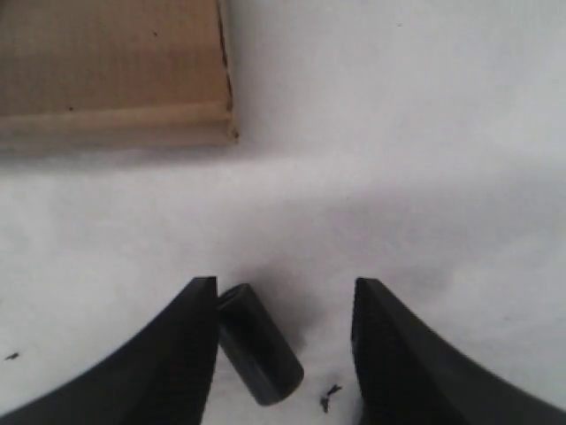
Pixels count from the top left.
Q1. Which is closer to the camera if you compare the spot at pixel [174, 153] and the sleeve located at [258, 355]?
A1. the sleeve located at [258, 355]

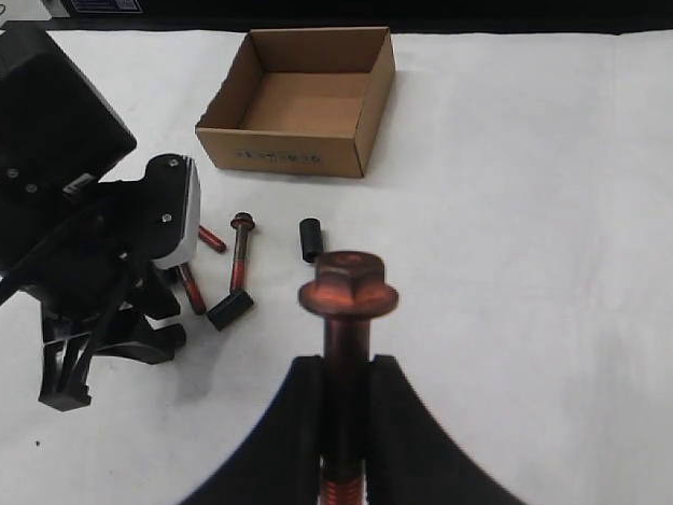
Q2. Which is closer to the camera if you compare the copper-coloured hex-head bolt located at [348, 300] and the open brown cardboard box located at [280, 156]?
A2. the copper-coloured hex-head bolt

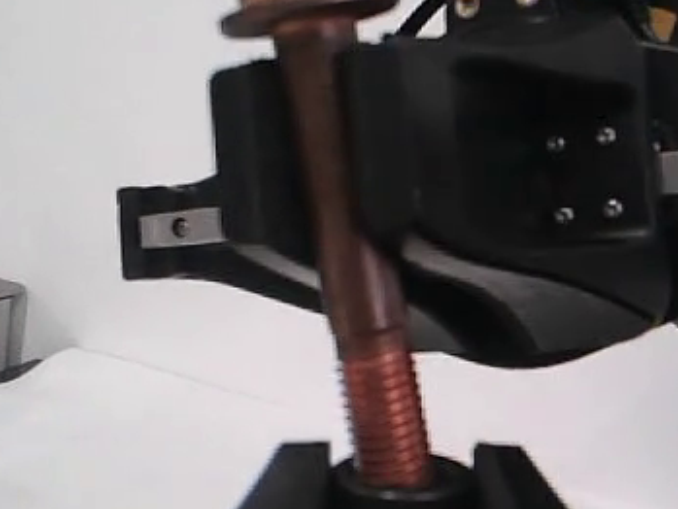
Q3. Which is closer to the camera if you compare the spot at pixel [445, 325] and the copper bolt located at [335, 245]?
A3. the copper bolt located at [335, 245]

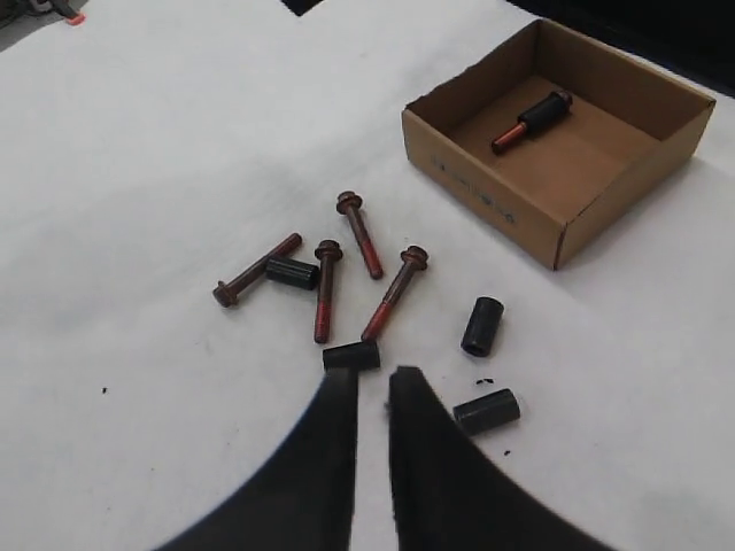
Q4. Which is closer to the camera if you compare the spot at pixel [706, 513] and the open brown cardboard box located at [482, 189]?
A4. the spot at pixel [706, 513]

